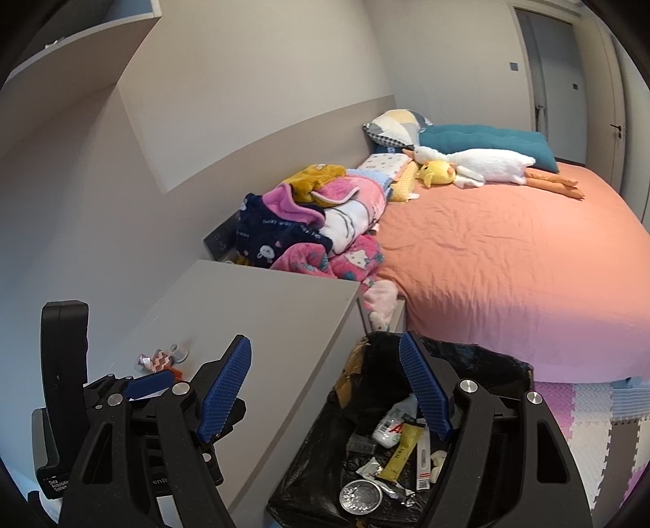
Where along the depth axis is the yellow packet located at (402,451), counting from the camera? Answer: Approx. 15.3 inches
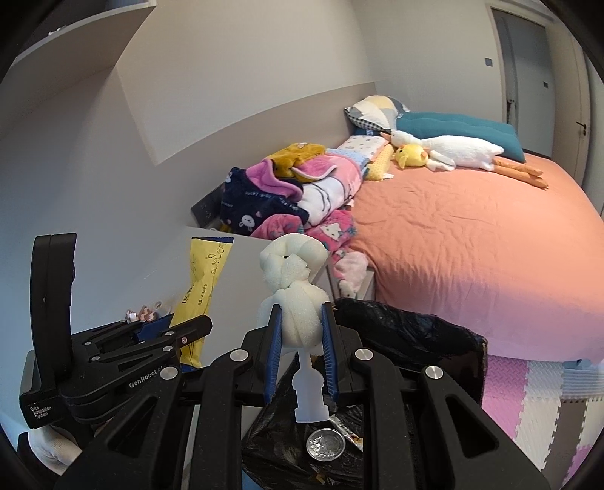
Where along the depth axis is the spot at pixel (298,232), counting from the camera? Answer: Approx. 24.8 inches
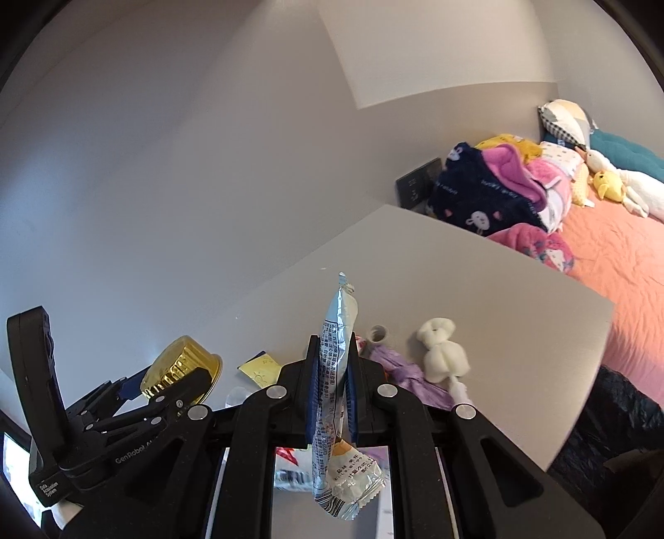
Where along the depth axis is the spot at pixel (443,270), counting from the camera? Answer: Approx. 13.8 inches
